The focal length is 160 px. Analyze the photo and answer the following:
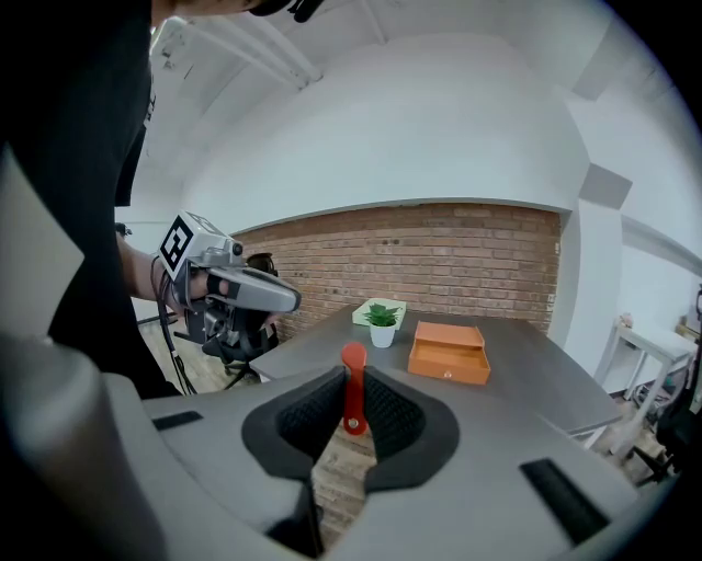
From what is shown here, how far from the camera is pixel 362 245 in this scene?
3.811ft

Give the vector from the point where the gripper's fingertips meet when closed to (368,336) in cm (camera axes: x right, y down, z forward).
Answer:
(8.3, 20.0, 64.0)

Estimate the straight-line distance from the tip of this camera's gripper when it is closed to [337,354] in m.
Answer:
0.548

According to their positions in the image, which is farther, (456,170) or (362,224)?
(362,224)

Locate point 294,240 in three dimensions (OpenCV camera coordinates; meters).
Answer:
(-0.510, -0.376, 1.413)

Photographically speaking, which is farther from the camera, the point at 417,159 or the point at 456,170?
the point at 417,159

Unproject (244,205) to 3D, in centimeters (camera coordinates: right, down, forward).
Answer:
(-114.0, -81.9, 148.6)

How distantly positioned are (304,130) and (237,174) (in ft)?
3.344

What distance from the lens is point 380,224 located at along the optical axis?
1085 mm

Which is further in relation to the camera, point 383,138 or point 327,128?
point 327,128

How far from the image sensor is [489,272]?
83.9cm

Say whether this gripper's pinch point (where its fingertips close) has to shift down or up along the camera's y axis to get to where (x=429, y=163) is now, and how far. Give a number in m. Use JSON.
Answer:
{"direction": "up", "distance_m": 0.727}

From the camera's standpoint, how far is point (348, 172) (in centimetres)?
97.8

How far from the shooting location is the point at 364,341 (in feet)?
2.311

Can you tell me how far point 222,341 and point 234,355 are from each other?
6.49 inches

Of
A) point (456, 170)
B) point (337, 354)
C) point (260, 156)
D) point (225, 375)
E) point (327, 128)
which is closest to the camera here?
point (337, 354)

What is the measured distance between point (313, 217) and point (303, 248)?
0.274 meters

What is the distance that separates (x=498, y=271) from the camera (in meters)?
0.814

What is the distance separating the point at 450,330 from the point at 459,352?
0.106 m

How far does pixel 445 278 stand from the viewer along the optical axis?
95.9 centimetres

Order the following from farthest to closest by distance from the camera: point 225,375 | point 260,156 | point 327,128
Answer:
point 225,375 > point 260,156 > point 327,128

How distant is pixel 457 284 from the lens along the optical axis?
0.930 metres

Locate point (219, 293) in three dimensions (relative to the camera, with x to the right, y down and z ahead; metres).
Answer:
(-0.151, 0.012, 0.161)

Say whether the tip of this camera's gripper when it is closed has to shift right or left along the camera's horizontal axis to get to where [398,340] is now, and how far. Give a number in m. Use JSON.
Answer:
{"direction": "right", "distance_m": 0.217}

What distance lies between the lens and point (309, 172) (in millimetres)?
1098

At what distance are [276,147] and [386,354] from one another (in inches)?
72.20

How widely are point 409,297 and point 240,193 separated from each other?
197.8 centimetres
